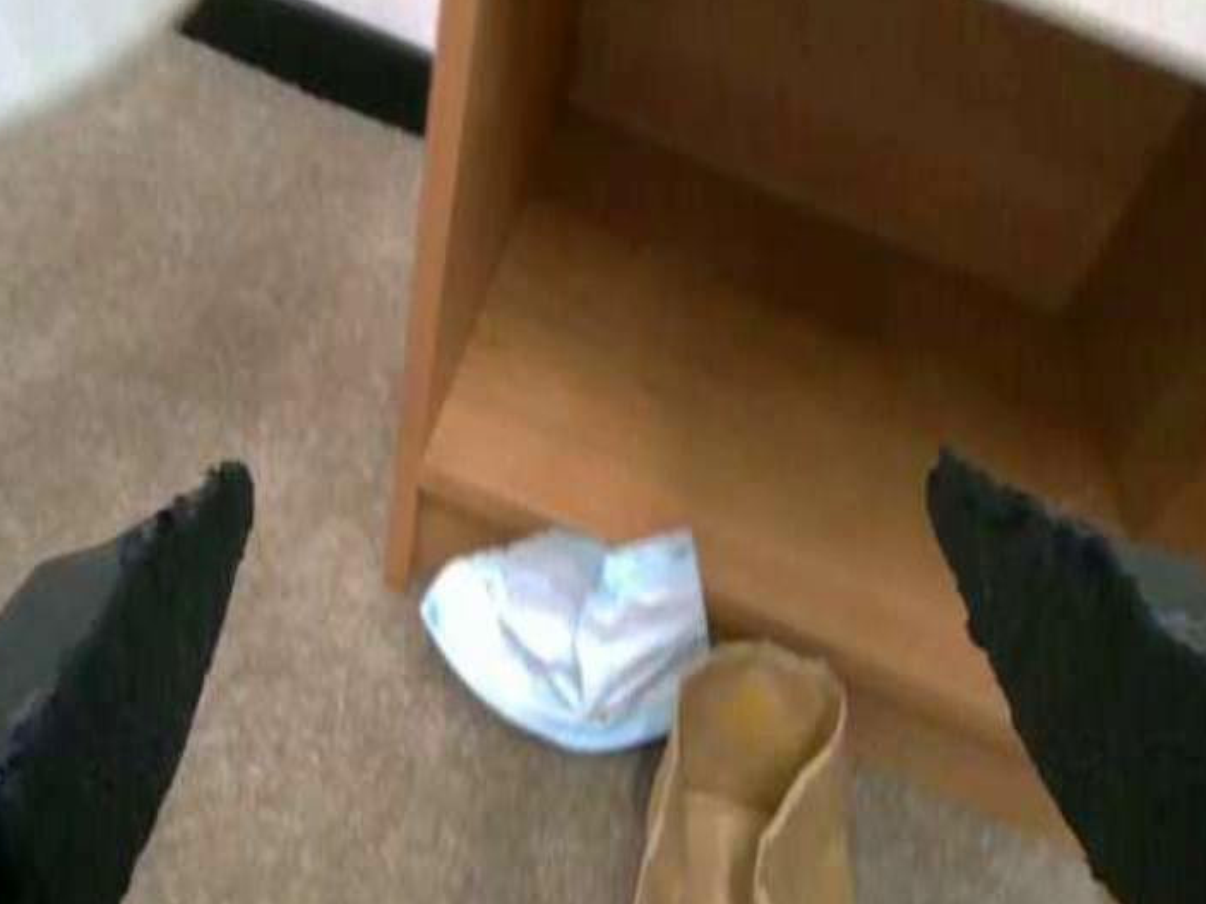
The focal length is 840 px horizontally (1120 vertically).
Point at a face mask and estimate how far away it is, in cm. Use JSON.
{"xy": [573, 636], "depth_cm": 39.1}
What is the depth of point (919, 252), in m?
0.585
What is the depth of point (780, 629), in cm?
38.9
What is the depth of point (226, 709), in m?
0.383
